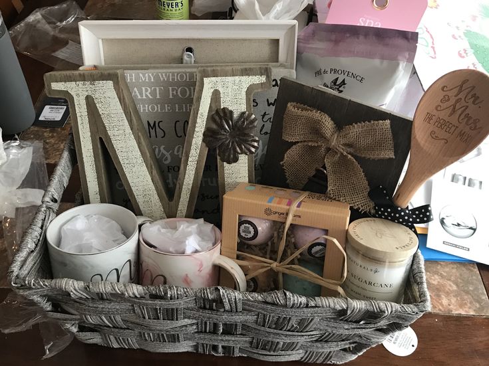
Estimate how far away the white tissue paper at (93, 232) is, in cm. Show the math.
Endpoints: (59, 237), (127, 237)
Actual span ≈ 8.7 cm
Apparent span = 127 - 59 = 68 px
Focal length ≈ 480 px
Depth = focal length · actual span / apparent span = 480 · 8.7 / 68 = 61.4 cm
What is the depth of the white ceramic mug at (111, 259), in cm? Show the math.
Endpoints: (52, 220), (152, 220)
Actual span ≈ 12.2 cm
Apparent span = 152 - 52 = 100 px
Depth = focal length · actual span / apparent span = 480 · 12.2 / 100 = 58.6 cm
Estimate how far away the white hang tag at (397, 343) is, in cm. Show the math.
Endpoints: (386, 349), (416, 335)
Actual span ≈ 4.5 cm
Apparent span = √((416 - 386)² + (349 - 335)²) = 33 px
Depth = focal length · actual span / apparent span = 480 · 4.5 / 33 = 65.5 cm
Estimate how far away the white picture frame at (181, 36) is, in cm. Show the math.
Endpoints: (80, 44), (297, 44)
Actual span ≈ 31.6 cm
Apparent span = 297 - 80 = 217 px
Depth = focal length · actual span / apparent span = 480 · 31.6 / 217 = 69.9 cm
